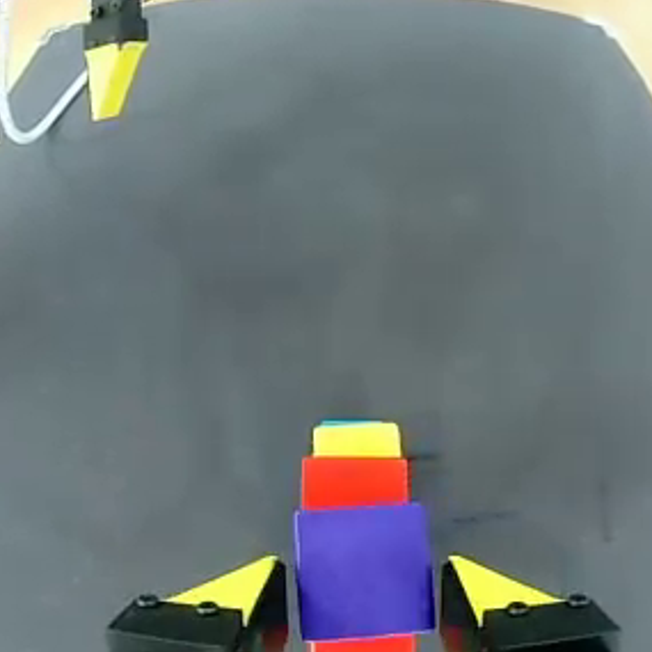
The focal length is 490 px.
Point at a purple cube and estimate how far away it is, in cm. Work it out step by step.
Pixel: (362, 559)
Edges: (298, 576), (431, 567)
Apparent span = √((431 - 298)² + (576 - 567)²) = 133 px
Real span ≈ 3.1 cm
Distance = focal length · real span / apparent span = 490 · 3.1 / 133 = 11.4 cm
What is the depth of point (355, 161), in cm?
30.9
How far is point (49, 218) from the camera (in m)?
0.279
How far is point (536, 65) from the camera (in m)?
0.364
